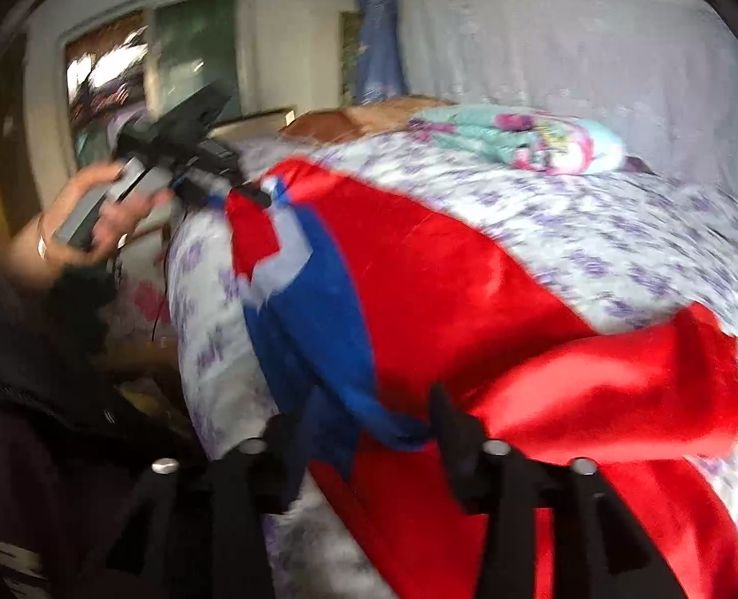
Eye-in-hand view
The distance from the camera to the pants at <448, 293> is 18.1 cm.
The z-distance from the camera to the bed at <620, 244> is 27.1 cm.
The estimated distance from the spot at pixel <169, 502> to the spot at pixel <188, 264> is 27.8 cm.
The depth of the spot at pixel <487, 454> is 6.9 cm.
Seen from the camera, the spot at pixel <169, 502> lies at a depth of 4.7 cm.
Between the spot at pixel <406, 539> and the spot at pixel <188, 264>, the one more in the foreground is the spot at pixel <406, 539>.
A string stretched from the spot at pixel <390, 563> to the pants at <448, 293> would measure 14.8 cm.
From the viewpoint of this photo, the spot at pixel <398, 257> is 21.2 cm away.
